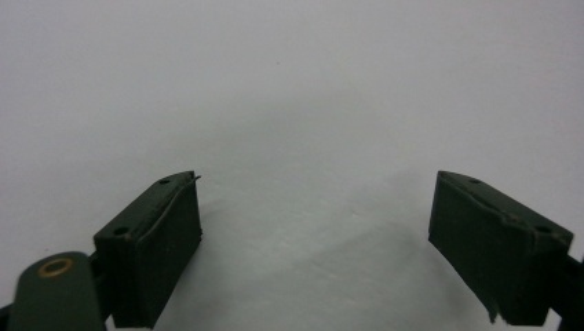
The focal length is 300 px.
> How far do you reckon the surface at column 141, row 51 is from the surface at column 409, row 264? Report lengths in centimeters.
It comes to 15 cm.
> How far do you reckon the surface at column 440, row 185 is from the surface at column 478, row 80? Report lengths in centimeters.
It comes to 11 cm.
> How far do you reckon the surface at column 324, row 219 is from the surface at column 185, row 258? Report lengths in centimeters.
It comes to 5 cm.
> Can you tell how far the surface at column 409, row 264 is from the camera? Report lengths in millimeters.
Approximately 102 mm.
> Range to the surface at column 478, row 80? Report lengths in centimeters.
Maybe 16 cm.
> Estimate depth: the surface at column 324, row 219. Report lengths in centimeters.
Estimated at 11 cm.
